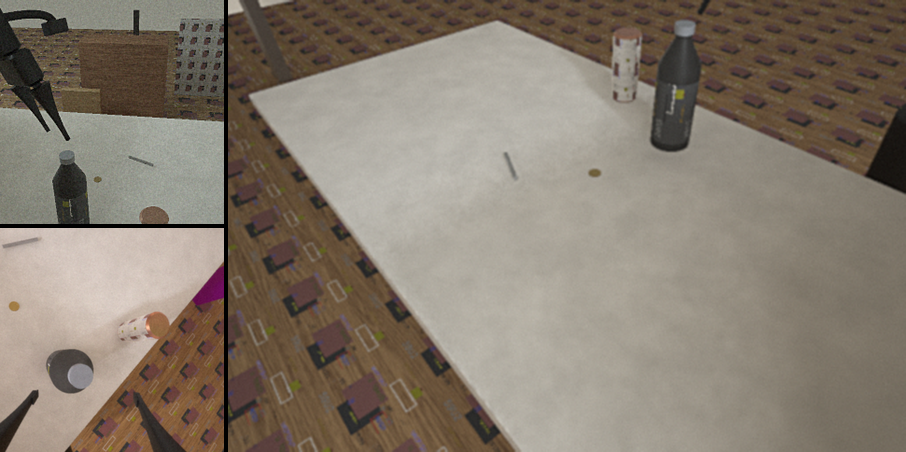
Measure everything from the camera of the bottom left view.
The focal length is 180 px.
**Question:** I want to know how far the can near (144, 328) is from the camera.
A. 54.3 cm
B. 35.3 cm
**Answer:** B

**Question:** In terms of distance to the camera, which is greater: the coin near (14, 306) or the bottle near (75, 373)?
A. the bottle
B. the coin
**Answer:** B

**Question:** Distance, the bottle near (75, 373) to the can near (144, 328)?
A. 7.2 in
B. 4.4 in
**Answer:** A

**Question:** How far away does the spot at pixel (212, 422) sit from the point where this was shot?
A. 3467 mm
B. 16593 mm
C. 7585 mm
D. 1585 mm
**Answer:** D

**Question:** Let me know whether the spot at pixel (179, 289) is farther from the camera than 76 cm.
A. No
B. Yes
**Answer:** A

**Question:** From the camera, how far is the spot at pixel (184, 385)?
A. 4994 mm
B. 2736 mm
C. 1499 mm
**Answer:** C

